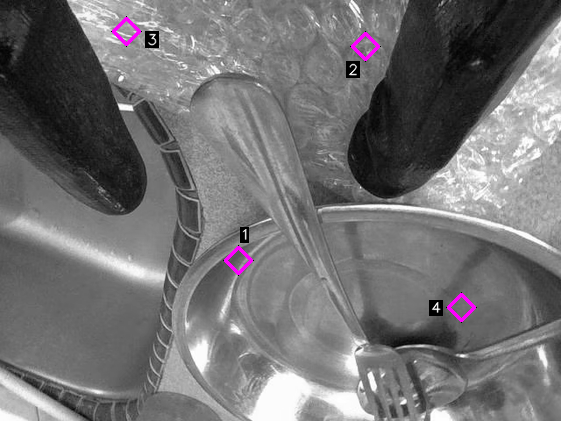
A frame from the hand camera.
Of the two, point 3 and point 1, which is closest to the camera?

point 3

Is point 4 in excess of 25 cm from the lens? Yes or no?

No

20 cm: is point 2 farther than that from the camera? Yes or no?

No

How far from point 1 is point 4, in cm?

9.5

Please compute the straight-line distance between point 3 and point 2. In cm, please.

6.6

